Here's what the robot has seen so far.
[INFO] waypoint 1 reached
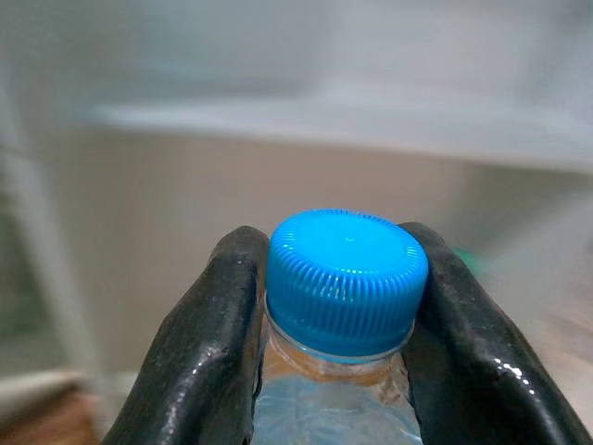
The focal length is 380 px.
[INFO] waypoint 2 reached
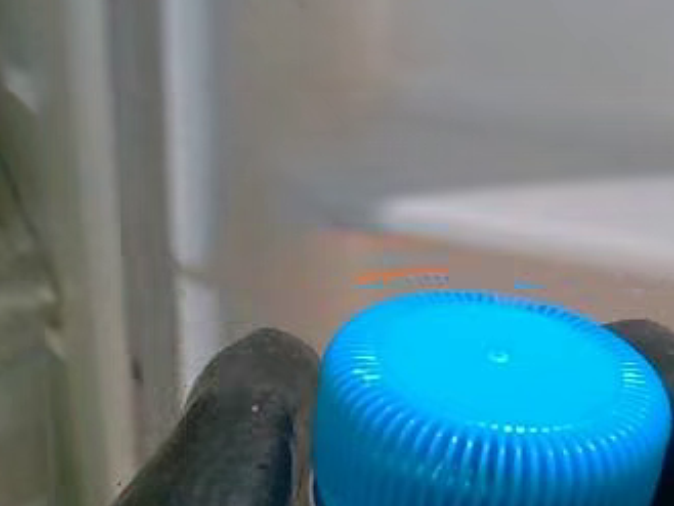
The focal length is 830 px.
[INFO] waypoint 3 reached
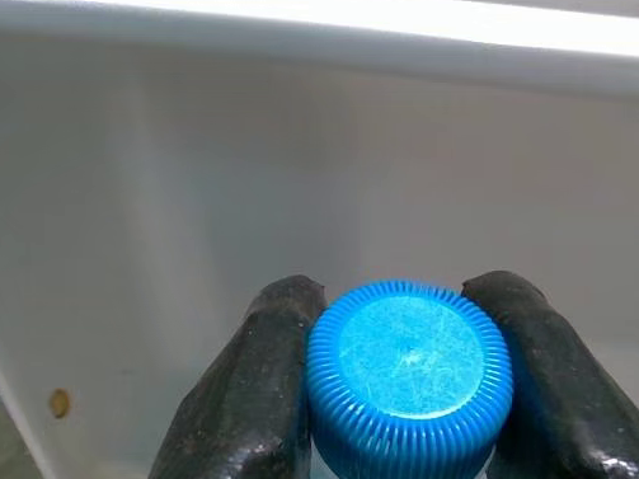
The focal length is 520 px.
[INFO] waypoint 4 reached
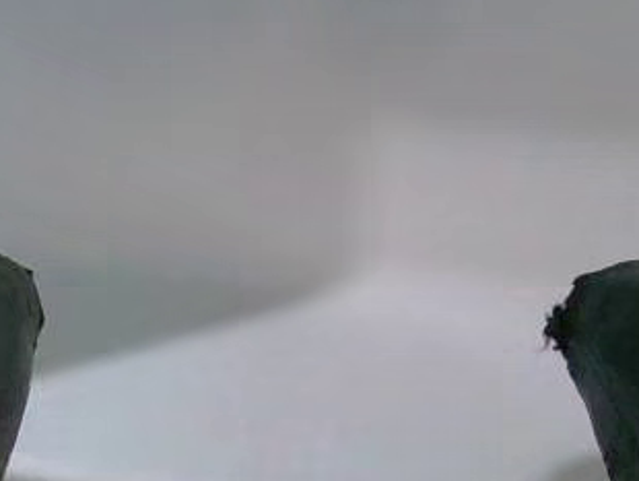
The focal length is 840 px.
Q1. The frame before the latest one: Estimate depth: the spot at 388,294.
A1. 7.8 cm

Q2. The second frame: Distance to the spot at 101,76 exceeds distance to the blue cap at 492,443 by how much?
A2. 22.8 cm

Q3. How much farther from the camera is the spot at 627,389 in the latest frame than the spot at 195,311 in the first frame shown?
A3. 2.8 cm

